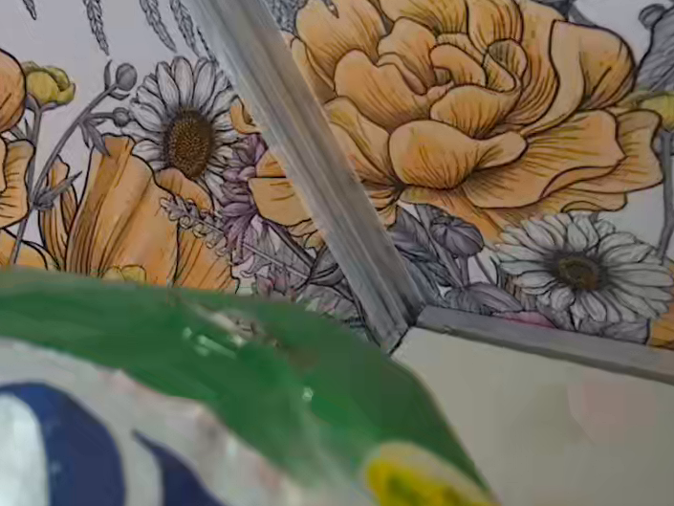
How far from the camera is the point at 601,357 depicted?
2.159ft

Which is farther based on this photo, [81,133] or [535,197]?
[535,197]

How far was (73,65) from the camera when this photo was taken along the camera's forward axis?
0.499 meters

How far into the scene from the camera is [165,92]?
1.860 feet

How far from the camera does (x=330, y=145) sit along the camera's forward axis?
2.224ft

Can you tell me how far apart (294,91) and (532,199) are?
21.2 centimetres

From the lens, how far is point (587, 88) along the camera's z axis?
51.7cm

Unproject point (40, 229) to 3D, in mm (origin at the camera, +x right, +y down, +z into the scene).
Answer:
(-236, -21, 488)

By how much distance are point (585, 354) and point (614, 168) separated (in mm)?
180

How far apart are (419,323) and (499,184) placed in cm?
20.4

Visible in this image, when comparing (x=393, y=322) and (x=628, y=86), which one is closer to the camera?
(x=628, y=86)

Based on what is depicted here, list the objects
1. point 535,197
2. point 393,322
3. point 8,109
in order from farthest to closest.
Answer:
point 393,322
point 535,197
point 8,109

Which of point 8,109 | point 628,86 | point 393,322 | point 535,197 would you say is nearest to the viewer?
point 8,109

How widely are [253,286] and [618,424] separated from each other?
0.306 metres

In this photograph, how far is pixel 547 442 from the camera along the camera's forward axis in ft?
1.985

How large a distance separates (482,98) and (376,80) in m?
0.085

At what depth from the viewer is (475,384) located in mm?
672

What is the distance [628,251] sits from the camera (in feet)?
1.966

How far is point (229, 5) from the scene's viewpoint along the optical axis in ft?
1.928

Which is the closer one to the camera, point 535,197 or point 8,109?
point 8,109

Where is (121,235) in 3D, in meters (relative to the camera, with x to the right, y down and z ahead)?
(-0.185, -0.016, 0.547)

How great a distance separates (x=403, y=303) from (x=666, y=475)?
0.293 metres

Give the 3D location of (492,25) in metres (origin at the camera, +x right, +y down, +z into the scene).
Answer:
(0.089, -0.138, 0.515)
